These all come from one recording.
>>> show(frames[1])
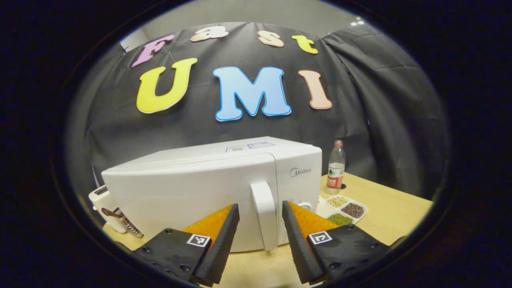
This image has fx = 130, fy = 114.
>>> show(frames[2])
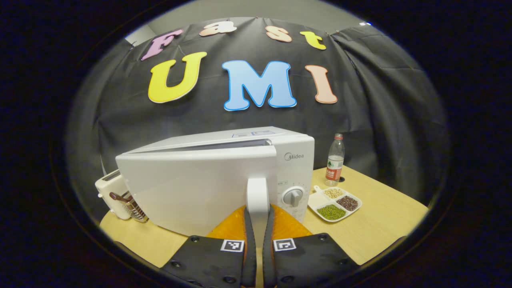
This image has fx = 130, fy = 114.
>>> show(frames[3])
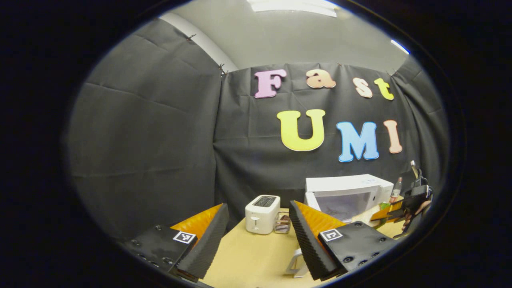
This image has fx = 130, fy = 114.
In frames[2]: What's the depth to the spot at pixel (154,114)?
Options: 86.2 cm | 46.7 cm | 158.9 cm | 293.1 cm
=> 46.7 cm
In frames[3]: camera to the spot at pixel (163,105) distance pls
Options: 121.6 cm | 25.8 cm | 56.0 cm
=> 56.0 cm
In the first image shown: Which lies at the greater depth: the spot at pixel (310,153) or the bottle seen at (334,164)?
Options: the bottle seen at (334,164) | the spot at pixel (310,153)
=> the bottle seen at (334,164)
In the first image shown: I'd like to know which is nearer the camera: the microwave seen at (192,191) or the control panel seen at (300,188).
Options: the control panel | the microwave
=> the microwave
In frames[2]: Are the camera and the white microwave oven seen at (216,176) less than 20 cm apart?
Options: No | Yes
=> Yes
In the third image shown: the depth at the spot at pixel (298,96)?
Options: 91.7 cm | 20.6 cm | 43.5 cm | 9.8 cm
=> 91.7 cm
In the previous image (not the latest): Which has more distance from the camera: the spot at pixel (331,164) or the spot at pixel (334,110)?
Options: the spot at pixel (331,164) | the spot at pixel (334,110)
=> the spot at pixel (334,110)
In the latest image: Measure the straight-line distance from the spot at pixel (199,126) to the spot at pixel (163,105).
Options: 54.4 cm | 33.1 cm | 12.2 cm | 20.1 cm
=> 33.1 cm
